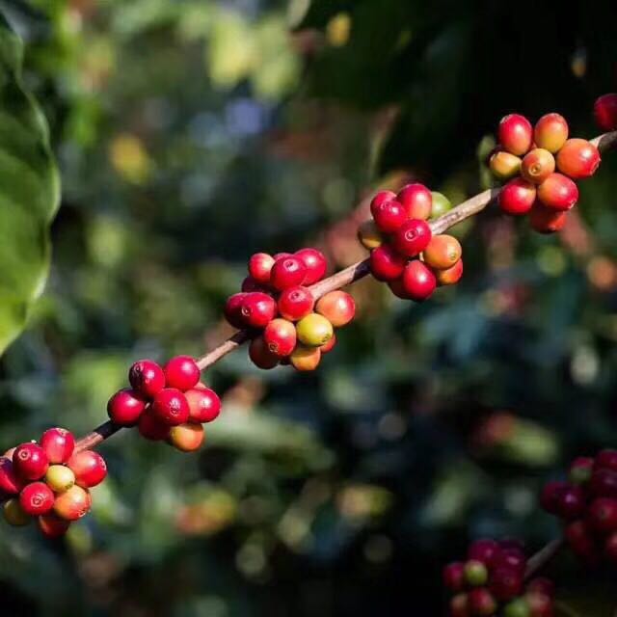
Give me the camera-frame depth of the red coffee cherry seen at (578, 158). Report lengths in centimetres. 62.8 centimetres
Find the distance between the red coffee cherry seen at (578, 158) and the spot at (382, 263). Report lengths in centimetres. 7.9 centimetres
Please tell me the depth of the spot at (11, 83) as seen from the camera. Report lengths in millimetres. 730 millimetres
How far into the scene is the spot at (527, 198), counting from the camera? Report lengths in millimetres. 631 millimetres
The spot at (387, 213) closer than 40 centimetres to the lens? no
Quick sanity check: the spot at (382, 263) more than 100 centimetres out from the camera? no
